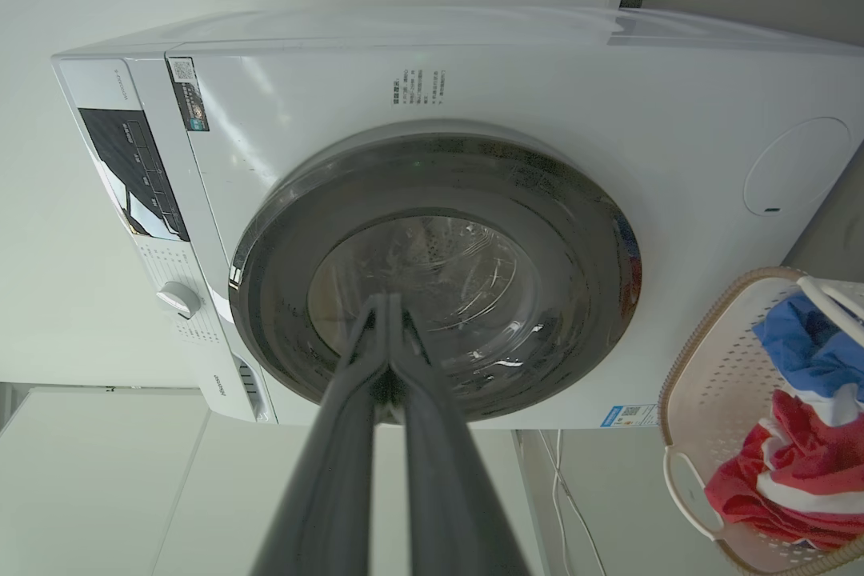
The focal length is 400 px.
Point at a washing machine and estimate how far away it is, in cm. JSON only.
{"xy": [537, 166], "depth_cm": 34.5}
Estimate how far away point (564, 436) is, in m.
1.203
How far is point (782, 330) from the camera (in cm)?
38.4
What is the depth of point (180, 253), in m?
0.488
